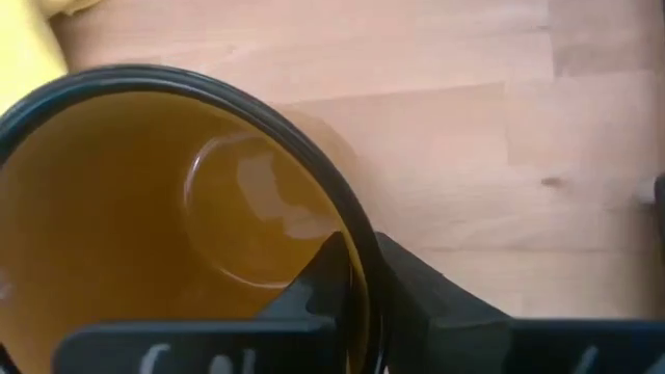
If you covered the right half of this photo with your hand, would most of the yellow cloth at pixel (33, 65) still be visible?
yes

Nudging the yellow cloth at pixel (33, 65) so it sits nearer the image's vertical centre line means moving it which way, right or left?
right

